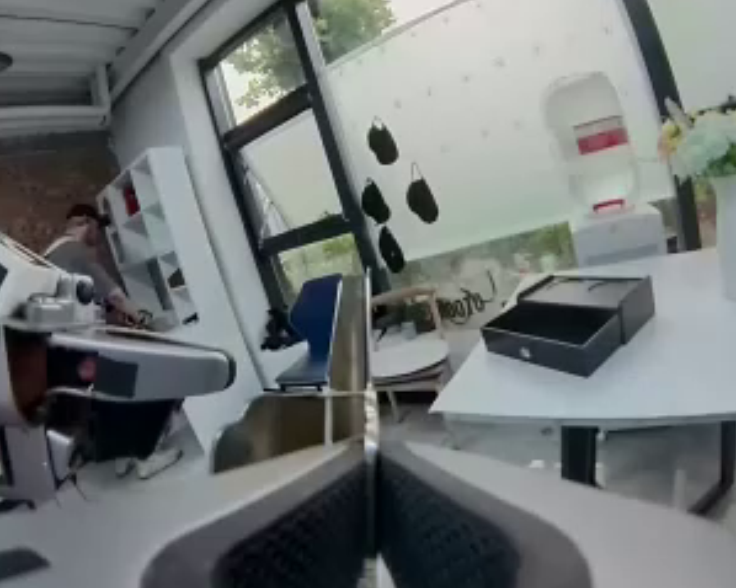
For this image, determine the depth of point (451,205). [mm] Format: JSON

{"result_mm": 1958}

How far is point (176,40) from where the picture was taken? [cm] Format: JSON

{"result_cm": 211.2}

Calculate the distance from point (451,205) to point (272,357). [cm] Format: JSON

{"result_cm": 159.2}

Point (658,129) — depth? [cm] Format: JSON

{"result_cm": 132.1}

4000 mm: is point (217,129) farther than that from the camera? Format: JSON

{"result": false}

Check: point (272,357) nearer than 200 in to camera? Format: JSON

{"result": true}

